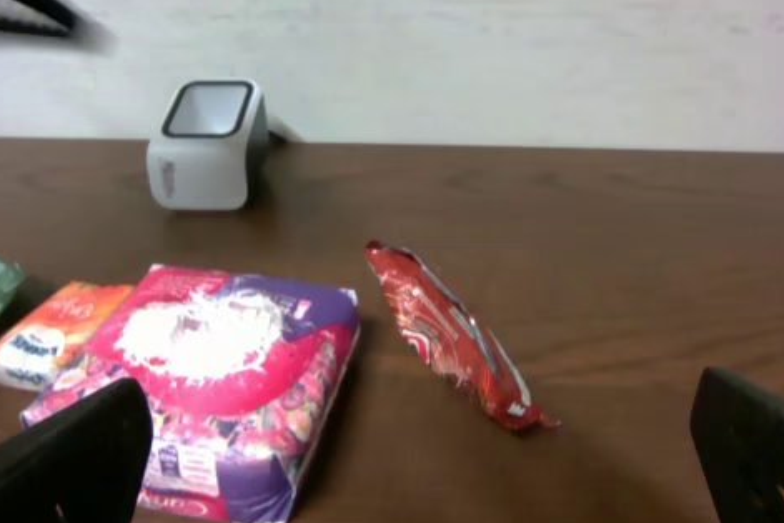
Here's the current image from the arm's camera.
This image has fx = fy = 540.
Q1. Which would survive longer if the image were gradually cropped from the left: the orange packet seen at x=25, y=360 or the wrapper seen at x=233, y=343?
A1. The wrapper.

Q2. If the arm jogs its gripper a bit to the right in the camera image, does that move it away from or toward the orange packet seen at x=25, y=360?
A2. Away from.

Q3. Suppose the wrapper moved straight down the image without any sideways drift. Would it end up in the right half of the frame?
A3. No.

